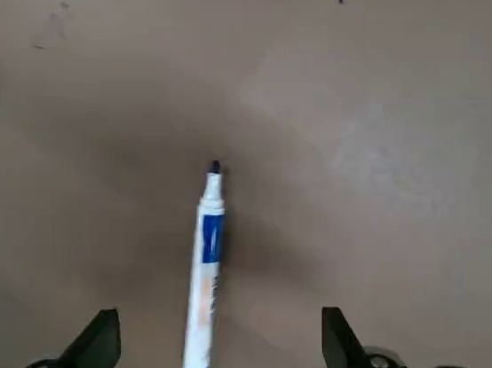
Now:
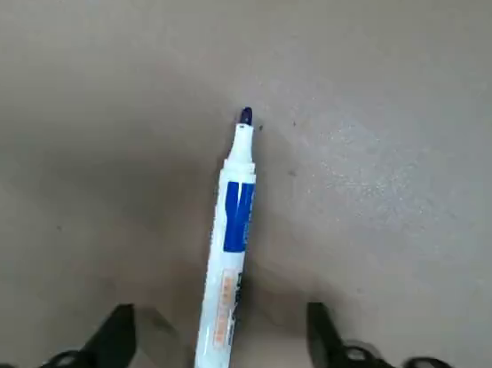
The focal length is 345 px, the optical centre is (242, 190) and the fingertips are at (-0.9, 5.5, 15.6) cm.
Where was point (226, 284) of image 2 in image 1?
[206, 284]
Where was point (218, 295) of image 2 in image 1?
[200, 293]
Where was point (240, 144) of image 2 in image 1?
[211, 188]
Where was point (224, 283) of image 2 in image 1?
[204, 284]
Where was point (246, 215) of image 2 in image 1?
[218, 237]
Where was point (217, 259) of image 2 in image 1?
[198, 268]
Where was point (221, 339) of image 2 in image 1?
[204, 323]
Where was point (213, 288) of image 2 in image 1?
[196, 288]
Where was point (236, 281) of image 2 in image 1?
[213, 282]
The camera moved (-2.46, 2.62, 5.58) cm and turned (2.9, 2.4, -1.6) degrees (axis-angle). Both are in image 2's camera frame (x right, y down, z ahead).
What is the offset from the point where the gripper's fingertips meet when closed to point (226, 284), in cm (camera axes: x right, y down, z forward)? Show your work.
Match in image 1: (206, 284)
Lens distortion: small
Without the rotation = (206, 284) rotated by (-2.9, -2.4, 1.6) degrees = (188, 302)
Shift in x = 188 - 226 = -38 px
Pixels from centre = 188 - 242 = -54 px
Depth = (focal length * move right - pixels from centre * move ahead) / shift = (345 * (-2.46) - (-54) * 5.58) / (-38) = (-848.7 - (-301.32)) / (-38) = -547.38 / (-38) = 14.4 cm
Right of the camera = (x - centre x) * depth / focal length = (226 - 242) * 14.4 / 345 = -0.7 cm
Down from the camera = (y - centre y) * depth / focal length = (284 - 190) * 14.4 / 345 = 3.9 cm
Offset = (right, down, depth) - fingertips = (-0.7, 3.9, 14.4) - (-0.9, 5.5, 15.6) = (0.2, -1.6, -1.2) cm
Would the fingertips close on that exact spot? maybe
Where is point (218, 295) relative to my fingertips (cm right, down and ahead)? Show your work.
Match in image 1: (200, 293)
Lens distortion: small
Without the rotation = (200, 293) rotated by (-2.9, -2.4, 1.6) degrees = (181, 312)
Shift in x = 181 - 218 = -37 px
Pixels from centre = 181 - 242 = -61 px
Depth = (focal length * move right - pixels from centre * move ahead) / shift = (345 * (-2.46) - (-61) * 5.58) / (-37) = (-848.7 - (-340.38)) / (-37) = -508.32 / (-37) = 13.7 cm
Right of the camera = (x - centre x) * depth / focal length = (218 - 242) * 13.7 / 345 = -1.0 cm
Down from the camera = (y - centre y) * depth / focal length = (295 - 190) * 13.7 / 345 = 4.2 cm
Offset = (right, down, depth) - fingertips = (-1.0, 4.2, 13.7) - (-0.9, 5.5, 15.6) = (-0.1, -1.3, -1.9) cm
Would the fingertips close on that exact spot? maybe
